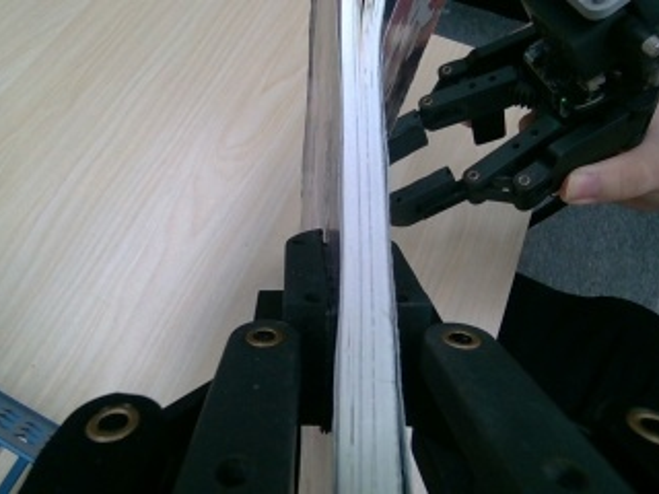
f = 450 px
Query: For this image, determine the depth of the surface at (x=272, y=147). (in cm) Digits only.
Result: 39.0
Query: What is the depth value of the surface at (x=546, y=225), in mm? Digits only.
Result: 1121
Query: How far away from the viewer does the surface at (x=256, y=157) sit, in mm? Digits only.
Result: 385
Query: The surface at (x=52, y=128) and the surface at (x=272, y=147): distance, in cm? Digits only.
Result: 19.9
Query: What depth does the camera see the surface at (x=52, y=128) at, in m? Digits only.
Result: 0.383
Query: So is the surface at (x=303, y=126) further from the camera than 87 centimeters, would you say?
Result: No
